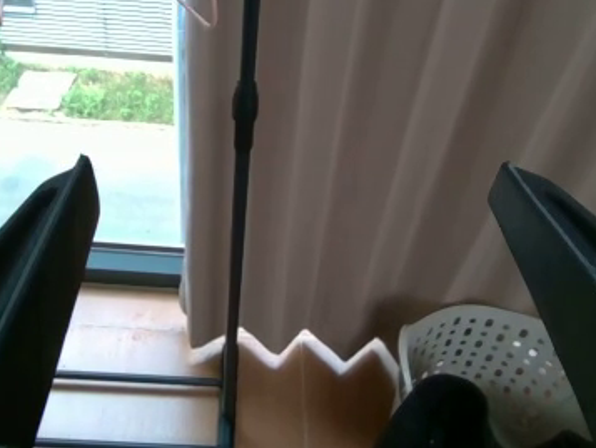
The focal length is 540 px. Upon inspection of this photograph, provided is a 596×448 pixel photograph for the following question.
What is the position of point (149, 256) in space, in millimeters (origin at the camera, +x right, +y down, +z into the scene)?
(-416, 91, 1483)

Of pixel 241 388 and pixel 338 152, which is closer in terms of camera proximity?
pixel 338 152

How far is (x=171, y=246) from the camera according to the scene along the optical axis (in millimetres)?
1498

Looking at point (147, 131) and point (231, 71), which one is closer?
point (231, 71)

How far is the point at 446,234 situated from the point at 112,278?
89.1 cm

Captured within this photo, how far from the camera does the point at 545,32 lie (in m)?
0.767

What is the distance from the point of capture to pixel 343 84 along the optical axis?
83.9 centimetres

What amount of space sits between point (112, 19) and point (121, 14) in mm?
21

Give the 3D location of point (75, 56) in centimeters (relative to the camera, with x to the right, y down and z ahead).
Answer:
(-47.5, -35.9, 110.6)

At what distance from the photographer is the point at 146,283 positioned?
4.803 ft

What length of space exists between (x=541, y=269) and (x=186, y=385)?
1213 mm

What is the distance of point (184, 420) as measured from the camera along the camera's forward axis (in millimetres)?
1203

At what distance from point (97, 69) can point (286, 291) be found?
637mm

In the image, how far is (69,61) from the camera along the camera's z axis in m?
1.113

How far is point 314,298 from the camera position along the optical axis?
1217 millimetres

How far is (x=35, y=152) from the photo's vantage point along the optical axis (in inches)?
50.17

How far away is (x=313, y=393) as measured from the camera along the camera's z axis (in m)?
1.298

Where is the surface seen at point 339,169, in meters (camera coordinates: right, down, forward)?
(0.072, -0.096, 0.959)

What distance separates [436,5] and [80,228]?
69.4 cm

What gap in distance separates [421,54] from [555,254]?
69.9 centimetres
